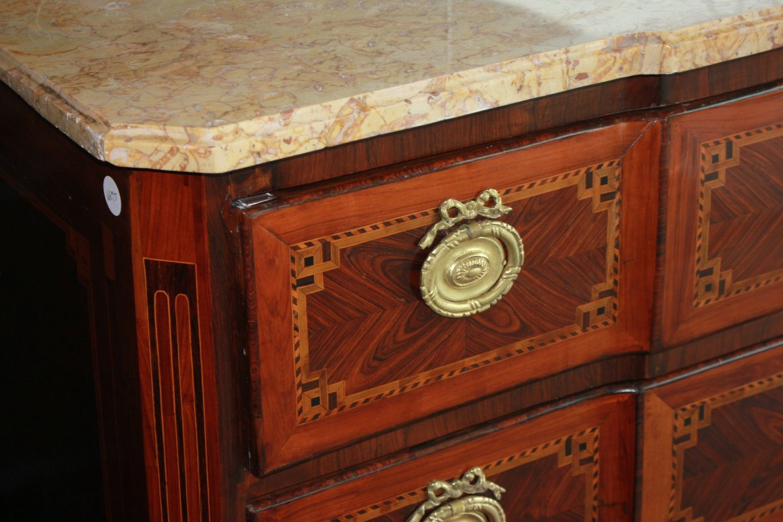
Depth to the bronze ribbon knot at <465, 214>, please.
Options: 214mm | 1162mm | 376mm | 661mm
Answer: 1162mm
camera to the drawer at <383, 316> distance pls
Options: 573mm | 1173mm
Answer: 1173mm
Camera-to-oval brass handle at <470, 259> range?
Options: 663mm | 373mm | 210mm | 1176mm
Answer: 1176mm
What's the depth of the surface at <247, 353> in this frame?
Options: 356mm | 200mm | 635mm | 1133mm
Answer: 1133mm
